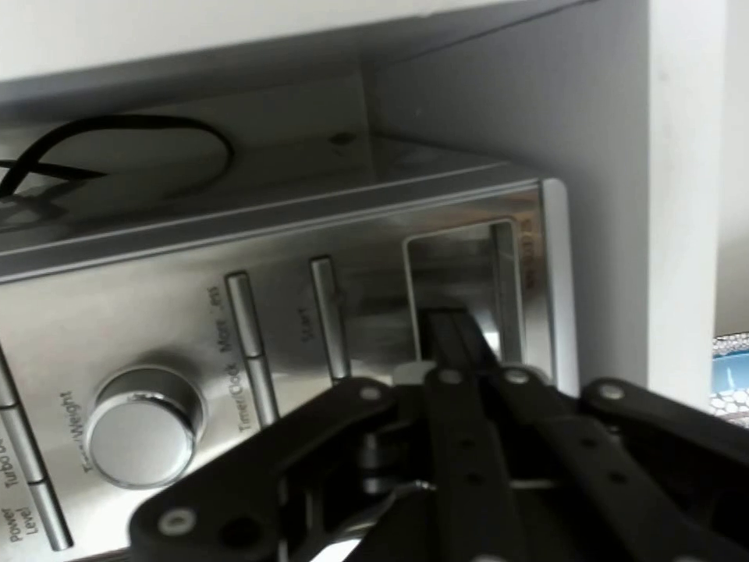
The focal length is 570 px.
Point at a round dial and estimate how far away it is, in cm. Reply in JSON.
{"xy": [145, 422], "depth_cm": 13.0}
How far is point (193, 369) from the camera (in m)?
0.140
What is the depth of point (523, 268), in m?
0.149
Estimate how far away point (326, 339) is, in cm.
14.4
